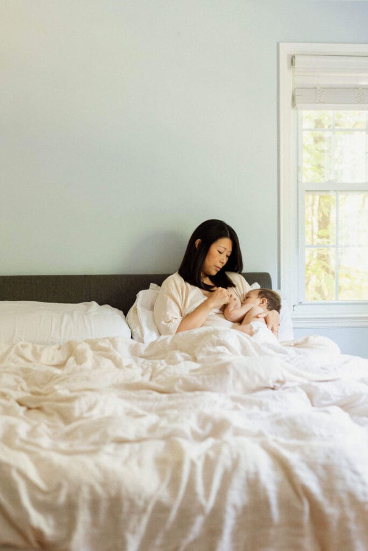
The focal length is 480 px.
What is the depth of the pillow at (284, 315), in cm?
269.9
